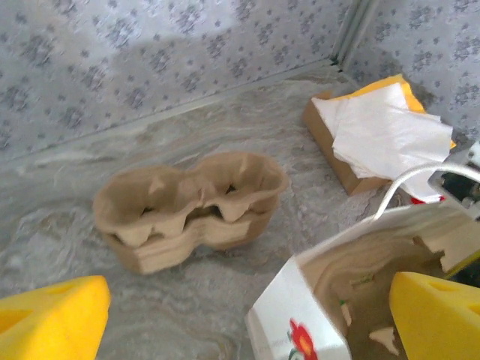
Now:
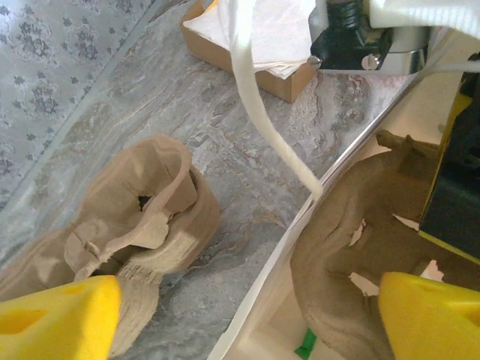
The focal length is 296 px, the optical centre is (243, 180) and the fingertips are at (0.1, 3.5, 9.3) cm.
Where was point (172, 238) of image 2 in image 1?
[240, 222]
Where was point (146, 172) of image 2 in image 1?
[245, 173]
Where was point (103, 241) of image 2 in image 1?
[211, 195]
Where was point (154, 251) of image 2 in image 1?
[224, 222]
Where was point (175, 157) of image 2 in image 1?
[274, 178]
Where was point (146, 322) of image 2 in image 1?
[171, 265]
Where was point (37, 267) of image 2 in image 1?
[152, 182]
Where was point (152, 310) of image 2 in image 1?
[181, 260]
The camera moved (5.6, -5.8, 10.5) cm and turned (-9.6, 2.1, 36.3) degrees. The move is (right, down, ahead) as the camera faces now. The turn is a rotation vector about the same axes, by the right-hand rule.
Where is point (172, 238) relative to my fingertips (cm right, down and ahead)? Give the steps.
Match in image 1: (240, 222)
Lens distortion: small
Without the rotation = (240, 222) rotated by (9.6, -2.1, -36.3) degrees = (240, 172)
Disparity in x = 240 - 172 = 68 px
Pixels from centre = 240 - 243 = -3 px
Depth = (focal length * move right - pixels from centre * move ahead) / disparity = (296 * 5.6 - (-3) * 10.5) / 68 = (1657.6 - (-31.5)) / 68 = 1689.1 / 68 = 24.8 cm
Right of the camera = (x - centre x) * depth / focal length = (172 - 243) * 24.8 / 296 = -5.9 cm
Down from the camera = (y - centre y) * depth / focal length = (238 - 180) * 24.8 / 296 = 4.9 cm
From the fingertips = (right, down, depth) - fingertips = (-5.9, 4.9, 24.8) - (0.1, 3.5, 9.3) = (-6.0, 1.4, 15.5) cm
Between the fingers? no
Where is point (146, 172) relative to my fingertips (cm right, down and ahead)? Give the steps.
Match in image 1: (245, 173)
Lens distortion: small
Without the rotation = (245, 173) rotated by (9.6, -2.1, -36.3) degrees = (215, 130)
Disparity in x = 215 - 146 = 69 px
Pixels from centre = 215 - 243 = -28 px
Depth = (focal length * move right - pixels from centre * move ahead) / disparity = (296 * 5.6 - (-28) * 10.5) / 69 = (1657.6 - (-294)) / 69 = 1951.6 / 69 = 28.3 cm
Right of the camera = (x - centre x) * depth / focal length = (146 - 243) * 28.3 / 296 = -9.3 cm
Down from the camera = (y - centre y) * depth / focal length = (172 - 180) * 28.3 / 296 = -0.8 cm
From the fingertips = (right, down, depth) - fingertips = (-9.3, -0.8, 28.3) - (0.1, 3.5, 9.3) = (-9.4, -4.3, 19.0) cm
Between the fingers? no
